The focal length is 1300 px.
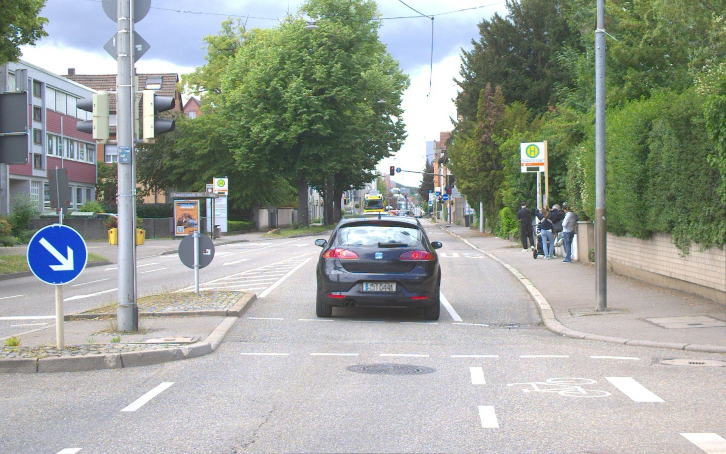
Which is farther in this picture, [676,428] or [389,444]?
[676,428]

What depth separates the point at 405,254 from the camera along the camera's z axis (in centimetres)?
1706

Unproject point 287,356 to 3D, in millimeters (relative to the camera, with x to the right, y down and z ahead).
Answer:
(-763, 1396, 13615)

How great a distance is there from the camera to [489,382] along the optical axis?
11626 millimetres

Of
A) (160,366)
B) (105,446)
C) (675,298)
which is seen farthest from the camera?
(675,298)

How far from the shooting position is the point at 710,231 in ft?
62.0

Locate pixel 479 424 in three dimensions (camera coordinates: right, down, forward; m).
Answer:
(0.85, 1.45, 9.32)

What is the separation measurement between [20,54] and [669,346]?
21749 millimetres

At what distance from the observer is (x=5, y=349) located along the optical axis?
1452cm

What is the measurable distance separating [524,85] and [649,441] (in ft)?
219

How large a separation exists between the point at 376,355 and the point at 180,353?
7.13 feet

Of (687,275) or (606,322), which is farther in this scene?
(687,275)

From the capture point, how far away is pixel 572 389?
11.2 metres

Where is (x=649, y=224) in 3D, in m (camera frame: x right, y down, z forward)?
(5.20, 0.03, 23.30)

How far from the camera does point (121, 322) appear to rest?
51.3 ft

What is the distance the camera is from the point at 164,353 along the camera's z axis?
508 inches

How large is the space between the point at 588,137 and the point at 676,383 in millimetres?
21978

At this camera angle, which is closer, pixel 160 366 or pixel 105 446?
pixel 105 446

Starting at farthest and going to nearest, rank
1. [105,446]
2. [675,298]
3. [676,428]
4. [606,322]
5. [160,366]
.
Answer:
1. [675,298]
2. [606,322]
3. [160,366]
4. [676,428]
5. [105,446]

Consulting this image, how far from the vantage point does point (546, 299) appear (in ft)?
72.0

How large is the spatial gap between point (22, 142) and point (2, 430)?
1179 inches

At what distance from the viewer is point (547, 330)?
17.3 m

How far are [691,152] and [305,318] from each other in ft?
20.8
